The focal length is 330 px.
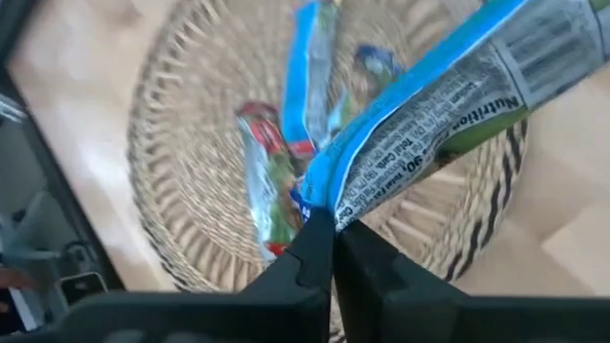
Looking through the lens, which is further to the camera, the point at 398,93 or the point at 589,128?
the point at 589,128

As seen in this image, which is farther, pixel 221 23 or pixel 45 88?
pixel 45 88

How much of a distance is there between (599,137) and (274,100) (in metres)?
0.22

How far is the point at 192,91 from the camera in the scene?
33.5 centimetres

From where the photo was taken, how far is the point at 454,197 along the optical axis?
0.21 metres

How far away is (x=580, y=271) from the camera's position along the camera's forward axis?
18.7 cm

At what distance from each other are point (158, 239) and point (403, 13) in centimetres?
29.6

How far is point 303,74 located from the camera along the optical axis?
259mm

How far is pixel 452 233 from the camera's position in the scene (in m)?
0.21

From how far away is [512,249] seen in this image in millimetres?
202

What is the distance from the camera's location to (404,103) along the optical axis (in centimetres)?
9.3

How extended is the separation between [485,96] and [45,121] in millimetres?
575

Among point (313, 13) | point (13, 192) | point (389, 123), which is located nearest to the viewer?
point (389, 123)

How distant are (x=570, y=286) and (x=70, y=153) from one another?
1.754 ft

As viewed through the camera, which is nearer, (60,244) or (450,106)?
(450,106)

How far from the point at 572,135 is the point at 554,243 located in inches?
2.55

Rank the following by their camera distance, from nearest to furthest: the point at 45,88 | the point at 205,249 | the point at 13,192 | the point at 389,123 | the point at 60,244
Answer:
the point at 389,123
the point at 205,249
the point at 60,244
the point at 45,88
the point at 13,192

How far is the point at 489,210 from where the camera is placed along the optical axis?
20.2cm

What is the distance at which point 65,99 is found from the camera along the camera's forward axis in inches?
17.94

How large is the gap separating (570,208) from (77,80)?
1.797 ft

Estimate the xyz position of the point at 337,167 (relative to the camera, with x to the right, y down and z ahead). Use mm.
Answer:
(10, -1, 99)

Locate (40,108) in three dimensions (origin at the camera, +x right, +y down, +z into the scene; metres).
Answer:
(-0.390, -0.093, 0.483)

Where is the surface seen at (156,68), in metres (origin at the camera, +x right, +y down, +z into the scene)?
(-0.163, -0.114, 0.362)
